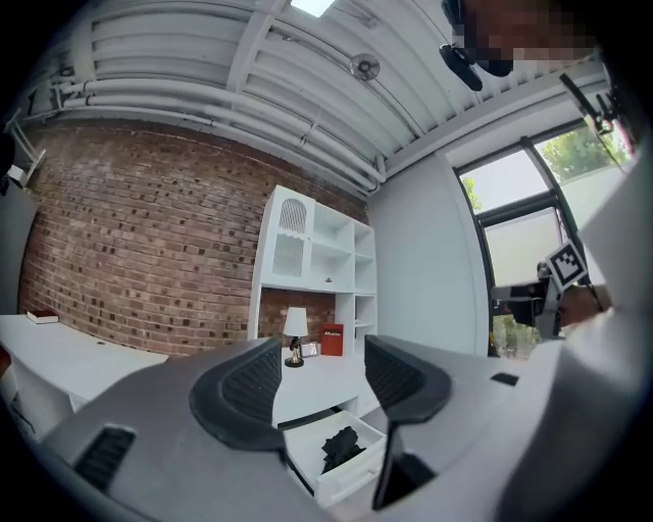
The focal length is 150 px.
**The surface at 255,201 and the surface at 261,158: distance?
(1) 91cm (2) 157cm (3) 53cm**
(3) 53cm

**what's the real distance the surface at 396,295 to the surface at 232,193
(1) 180cm (2) 117cm**
(1) 180cm

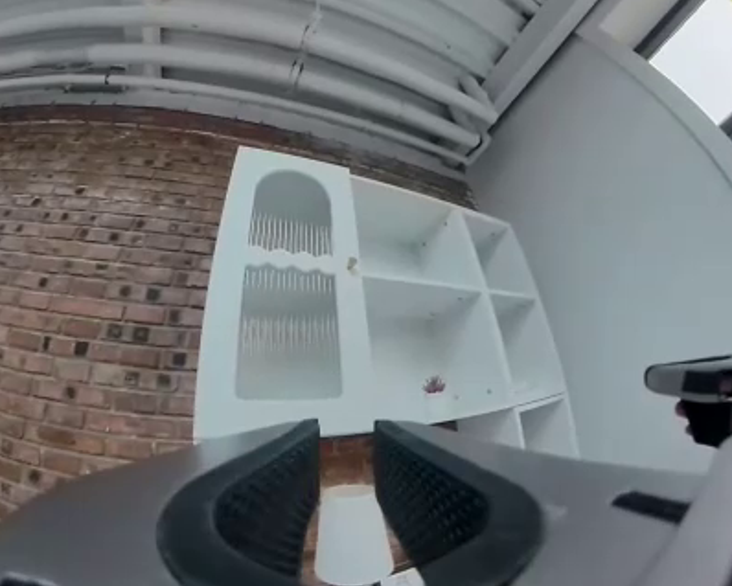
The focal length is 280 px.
**The surface at 232,157 and the surface at 225,276: distance?
(1) 82cm (2) 389cm (3) 179cm**
(1) 82cm

**what's the real distance the surface at 381,50 to the surface at 326,335
(1) 159cm (2) 315cm**
(1) 159cm

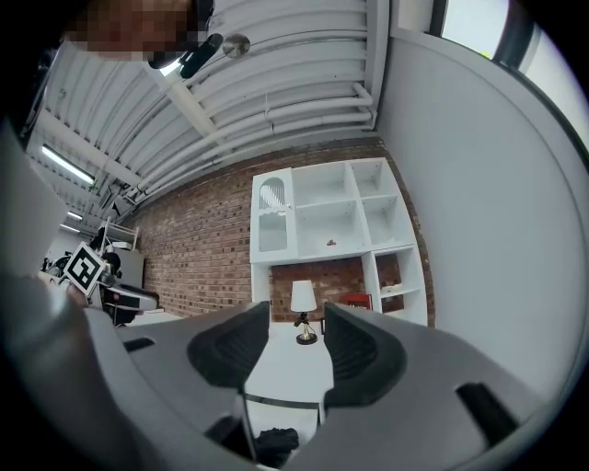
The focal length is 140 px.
**The surface at 353,231 and the surface at 308,258: distance?
(1) 30cm (2) 43cm**
(2) 43cm

**what's the real distance the surface at 196,261 to the surface at 403,158
(1) 131cm (2) 233cm**
(2) 233cm

